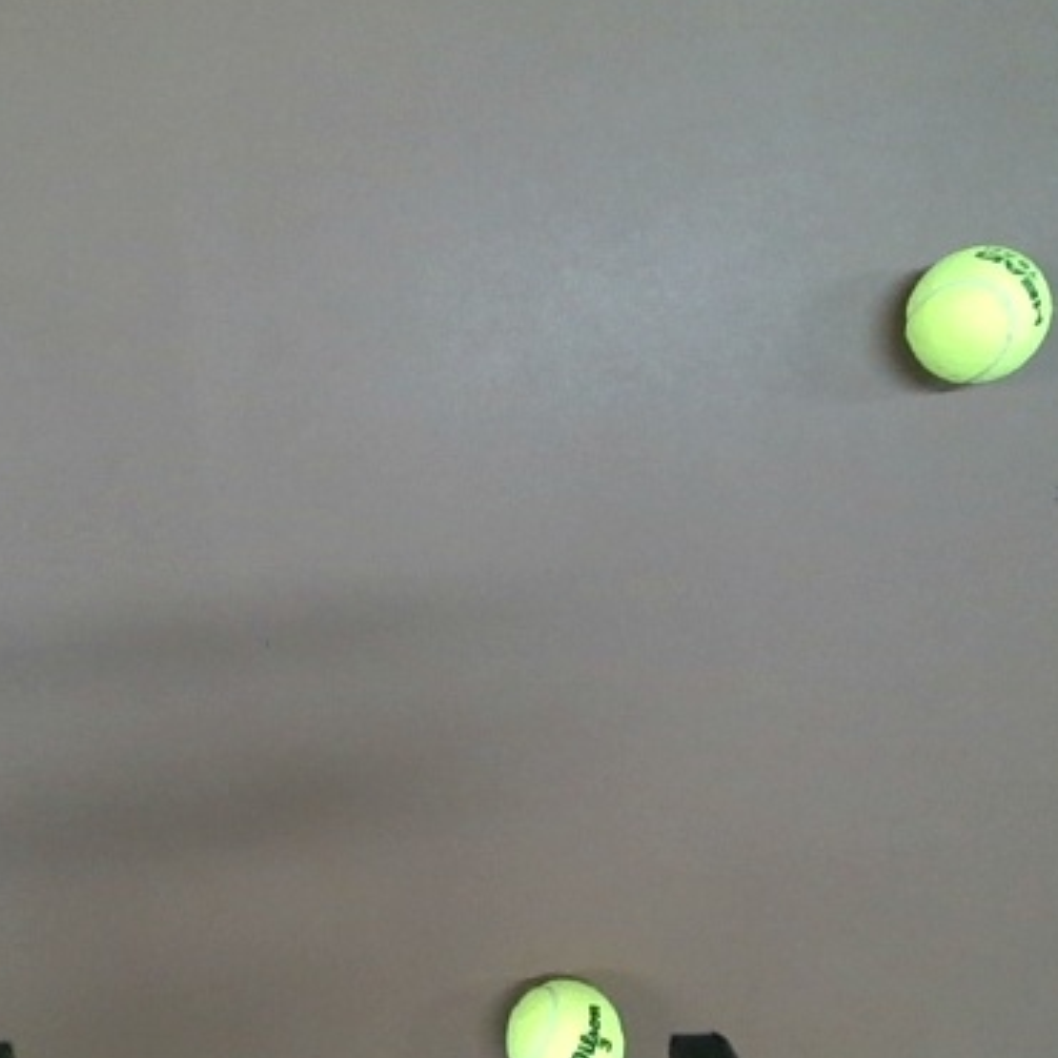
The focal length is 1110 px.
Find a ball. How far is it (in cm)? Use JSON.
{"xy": [979, 310], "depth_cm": 53.4}
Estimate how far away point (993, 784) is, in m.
0.64
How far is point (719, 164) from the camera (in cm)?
57.5
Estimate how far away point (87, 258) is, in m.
0.60
